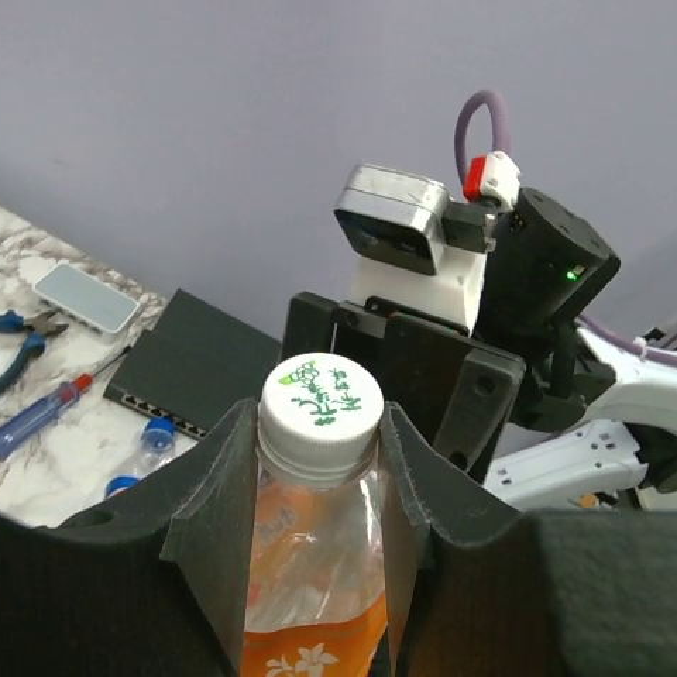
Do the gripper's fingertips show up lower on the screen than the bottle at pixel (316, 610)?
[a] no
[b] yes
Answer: a
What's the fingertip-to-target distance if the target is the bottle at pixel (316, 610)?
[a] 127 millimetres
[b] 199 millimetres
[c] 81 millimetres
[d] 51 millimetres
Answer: d
